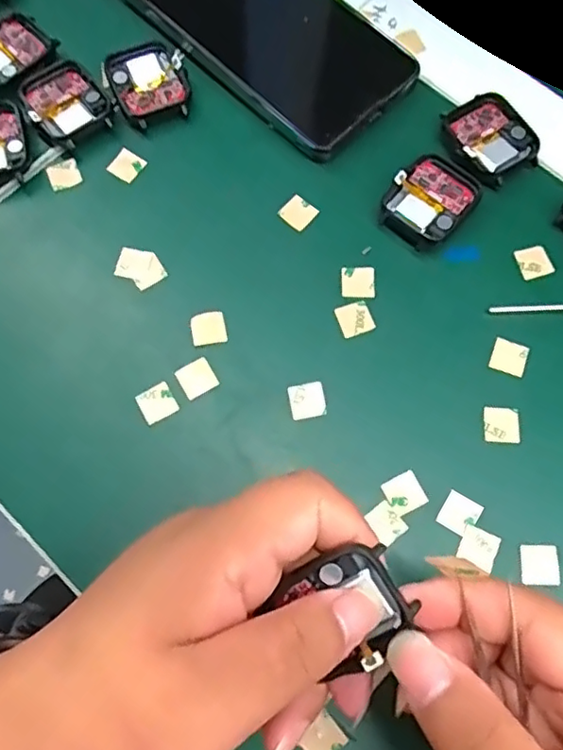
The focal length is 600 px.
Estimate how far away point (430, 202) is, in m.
0.29
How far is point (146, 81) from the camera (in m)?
0.31
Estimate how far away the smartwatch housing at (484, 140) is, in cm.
30.3
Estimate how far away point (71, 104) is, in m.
0.30
